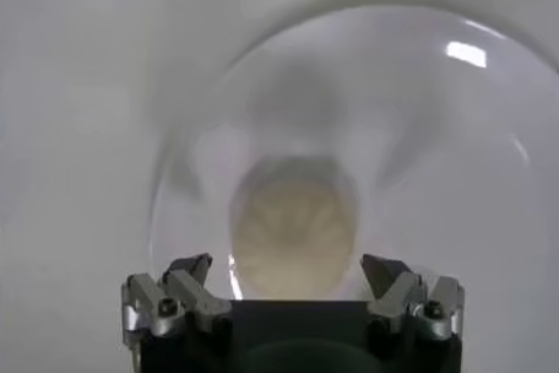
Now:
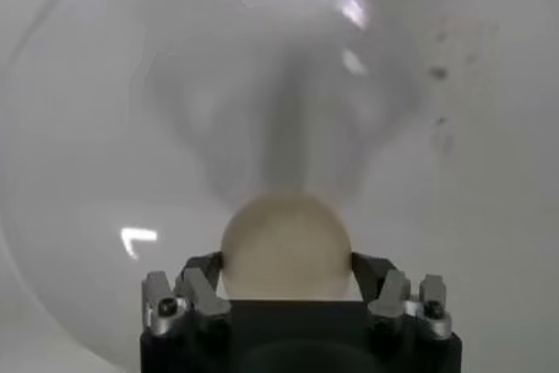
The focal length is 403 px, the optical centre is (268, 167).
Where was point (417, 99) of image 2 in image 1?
out of view
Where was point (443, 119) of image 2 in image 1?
out of view
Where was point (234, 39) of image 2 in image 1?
[392, 109]
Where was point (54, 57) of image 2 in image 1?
[208, 139]
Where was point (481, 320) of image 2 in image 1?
out of view
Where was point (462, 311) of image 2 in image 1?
out of view
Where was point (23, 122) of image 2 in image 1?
[177, 206]
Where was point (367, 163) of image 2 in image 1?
[542, 236]
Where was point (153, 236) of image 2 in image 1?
hidden
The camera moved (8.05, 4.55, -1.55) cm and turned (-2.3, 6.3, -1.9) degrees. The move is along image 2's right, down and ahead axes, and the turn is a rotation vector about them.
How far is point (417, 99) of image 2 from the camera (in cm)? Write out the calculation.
Same point in image 1: out of view, so can't triangulate
Estimated depth: about 31.9 cm
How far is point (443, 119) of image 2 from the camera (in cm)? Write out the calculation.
Same point in image 1: out of view, so can't triangulate
Estimated depth: about 32.7 cm
